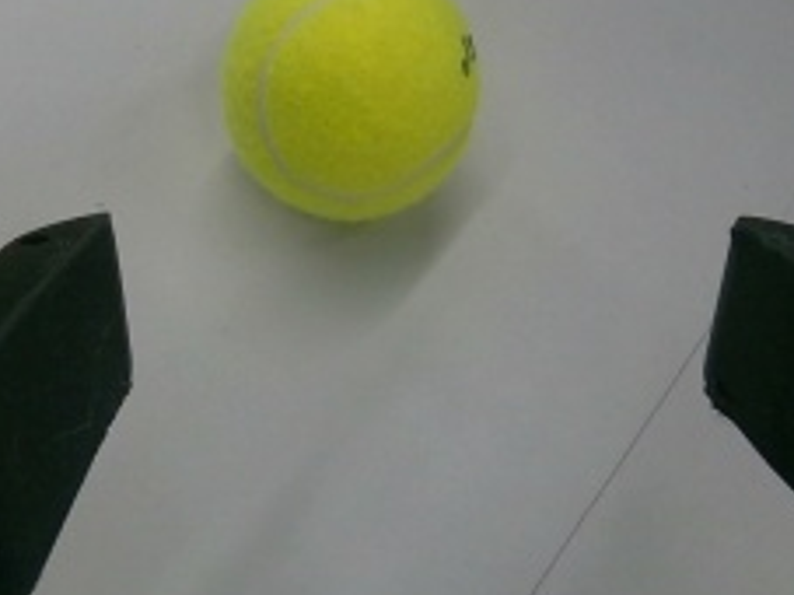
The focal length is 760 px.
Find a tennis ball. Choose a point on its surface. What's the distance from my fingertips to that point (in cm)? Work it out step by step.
Where the fingertips would meet: pixel (404, 292), depth ≈ 10.8 cm
Tennis ball: pixel (348, 61), depth ≈ 16.6 cm
Forward = object depth − fingertip depth = 16.6 − 10.8 = 5.8 cm
Right of the fingertips ≈ -1.0 cm
Down from the fingertips ≈ -5.3 cm
Straight-line distance = √(forward² + right² + down²) = √(5.8² + (-1.0)² + (-5.3)²) = 7.9 cm
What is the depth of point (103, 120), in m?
0.221
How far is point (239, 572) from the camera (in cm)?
17.2
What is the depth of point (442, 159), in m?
0.185
